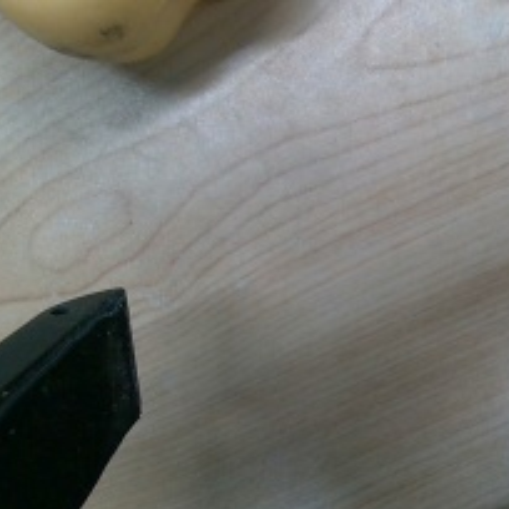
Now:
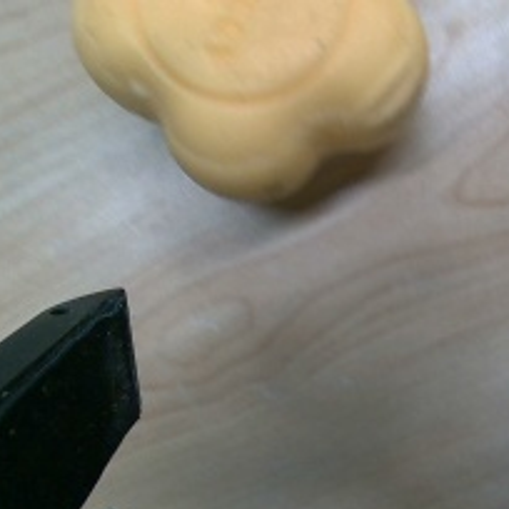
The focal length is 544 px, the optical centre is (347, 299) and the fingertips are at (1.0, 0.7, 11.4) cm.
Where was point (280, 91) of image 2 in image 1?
out of view
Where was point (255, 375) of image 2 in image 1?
[139, 280]
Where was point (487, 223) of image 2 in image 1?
[397, 91]
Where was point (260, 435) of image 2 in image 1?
[157, 360]
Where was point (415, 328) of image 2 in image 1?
[316, 218]
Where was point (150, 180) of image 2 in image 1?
[0, 53]
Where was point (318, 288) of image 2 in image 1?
[202, 175]
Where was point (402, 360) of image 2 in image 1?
[303, 257]
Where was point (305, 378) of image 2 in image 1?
[194, 281]
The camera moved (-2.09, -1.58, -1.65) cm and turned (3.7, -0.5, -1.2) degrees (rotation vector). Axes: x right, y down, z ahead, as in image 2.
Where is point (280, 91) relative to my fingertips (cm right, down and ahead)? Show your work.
Same point in image 1: out of view, so can't triangulate
Estimated depth ≈ 9.0 cm
Right of the camera = (x - centre x) × depth / focal length = (280 - 347) × 9.0 / 544 = -1.1 cm
Down from the camera = (y - centre y) × depth / focal length = (91 - 299) × 9.0 / 544 = -3.4 cm
From the fingertips = (right, down, depth) - fingertips = (-1.1, -3.4, 9.0) - (1.0, 0.7, 11.4) = (-2.1, -4.1, -2.4) cm
Between the fingers? no
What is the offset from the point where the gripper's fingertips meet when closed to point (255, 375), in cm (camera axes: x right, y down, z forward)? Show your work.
Same point in image 1: (139, 280)
Lens distortion: small
Corrected for the turn = (139, 280) rotated by (-3.7, 0.5, 1.2) degrees = (145, 311)
Parallax in x = 145 - 255 = -110 px
Pixels from centre = 145 - 347 = -202 px
Depth = (focal length × move right - pixels from centre × move ahead) / parallax = (544 × (-2.09) - (-202) × (-1.65)) / (-110) = (-1136.96 - 333.3) / (-110) = -1470.26 / (-110) = 13.4 cm
Right of the camera = (x - centre x) × depth / focal length = (255 - 347) × 13.4 / 544 = -2.3 cm
Down from the camera = (y - centre y) × depth / focal length = (375 - 299) × 13.4 / 544 = 1.9 cm
From the fingertips = (right, down, depth) - fingertips = (-2.3, 1.9, 13.4) - (1.0, 0.7, 11.4) = (-3.3, 1.2, 2.0) cm
Between the fingers? no
